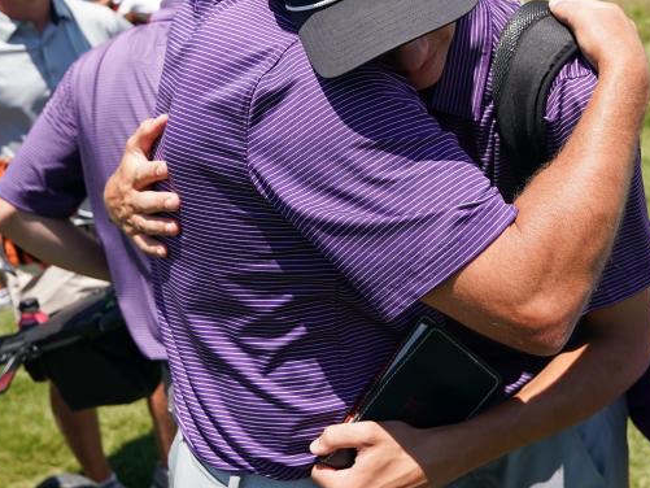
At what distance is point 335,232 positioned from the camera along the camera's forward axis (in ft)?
3.76

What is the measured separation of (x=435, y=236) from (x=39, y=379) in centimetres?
246

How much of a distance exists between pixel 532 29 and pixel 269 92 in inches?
17.0

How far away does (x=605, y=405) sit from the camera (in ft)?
5.33

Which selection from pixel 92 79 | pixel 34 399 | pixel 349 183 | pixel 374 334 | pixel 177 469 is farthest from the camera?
pixel 34 399

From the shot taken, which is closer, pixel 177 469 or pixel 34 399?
pixel 177 469

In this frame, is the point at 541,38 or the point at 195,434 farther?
the point at 195,434

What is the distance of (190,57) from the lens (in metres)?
1.31

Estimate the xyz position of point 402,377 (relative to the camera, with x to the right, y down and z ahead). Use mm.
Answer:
(125, 210, 1406)

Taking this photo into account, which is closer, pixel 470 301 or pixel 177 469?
pixel 470 301

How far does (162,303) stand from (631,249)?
840 millimetres

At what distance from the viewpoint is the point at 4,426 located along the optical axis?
4939 millimetres

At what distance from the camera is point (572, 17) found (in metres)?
1.30

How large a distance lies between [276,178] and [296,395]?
0.43 meters

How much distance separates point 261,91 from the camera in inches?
46.0

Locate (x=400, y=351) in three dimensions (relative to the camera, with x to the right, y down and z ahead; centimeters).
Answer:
(12, 17, 138)

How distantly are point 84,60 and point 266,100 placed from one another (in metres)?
1.39

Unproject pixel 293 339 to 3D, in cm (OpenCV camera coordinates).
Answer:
(-5, 15, 139)

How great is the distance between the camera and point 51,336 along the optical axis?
2992mm

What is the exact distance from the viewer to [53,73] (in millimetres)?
3787

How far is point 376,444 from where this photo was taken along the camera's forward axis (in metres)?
1.43

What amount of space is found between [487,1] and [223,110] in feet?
1.63

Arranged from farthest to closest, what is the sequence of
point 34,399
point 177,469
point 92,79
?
point 34,399 > point 92,79 > point 177,469
